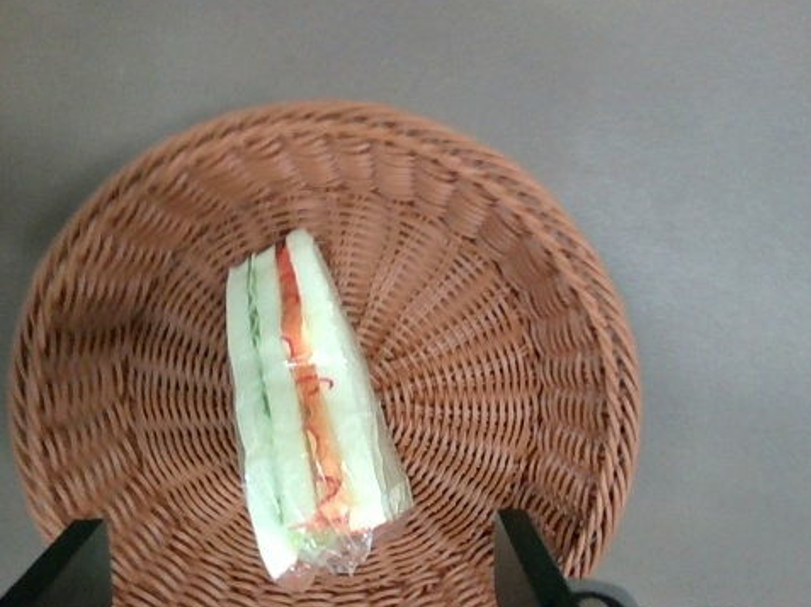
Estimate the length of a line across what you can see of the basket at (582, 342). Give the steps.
True size ≈ 29.3 cm
Opposite edges: (11, 399), (640, 399)
Size in the image = 640 − 11 = 629 px
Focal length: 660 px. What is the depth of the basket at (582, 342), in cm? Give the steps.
Distance = focal length × true size ÷ size in the image = 660 × 29.3 ÷ 629 = 30.7 cm
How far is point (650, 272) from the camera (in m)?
0.353
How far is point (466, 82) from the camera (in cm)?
33.9
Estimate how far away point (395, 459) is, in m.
0.283
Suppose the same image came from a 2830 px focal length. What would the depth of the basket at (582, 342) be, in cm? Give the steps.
Distance = focal length × true size ÷ size in the image = 2830 × 29.3 ÷ 629 = 131.8 cm
